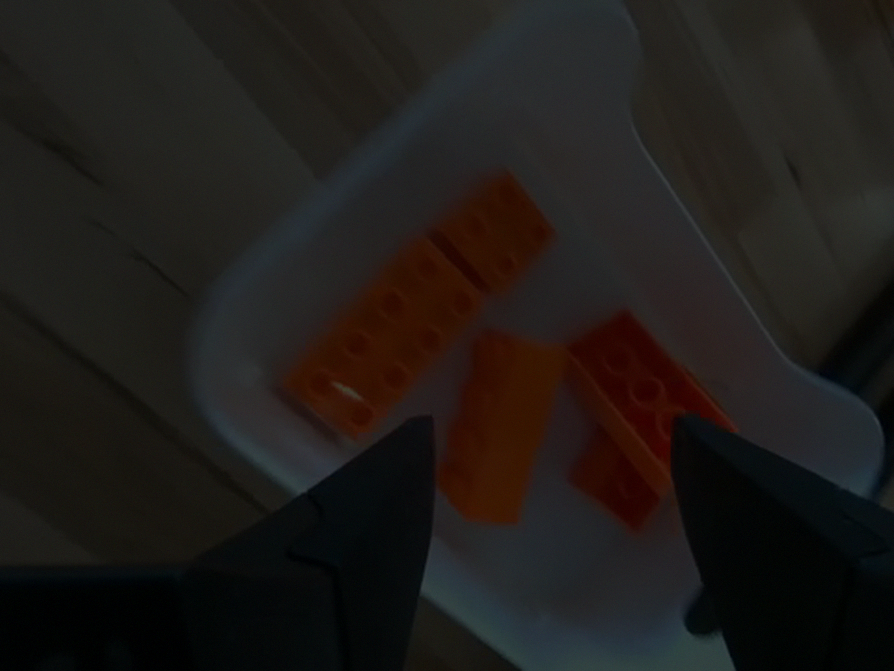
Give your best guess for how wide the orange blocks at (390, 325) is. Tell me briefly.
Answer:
The orange blocks at (390, 325) are approximately 0.031 m in width.
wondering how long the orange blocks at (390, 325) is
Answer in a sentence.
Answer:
Lengthwise, the orange blocks at (390, 325) comes in at around 0.065 m.
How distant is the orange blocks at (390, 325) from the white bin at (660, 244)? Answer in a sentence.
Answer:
The real-world distance between the white bin at (660, 244) and the orange blocks at (390, 325) is approximately 0.115 m.
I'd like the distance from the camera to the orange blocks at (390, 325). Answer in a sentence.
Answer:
The distance from the camera to the orange blocks at (390, 325) is 0.190 m.
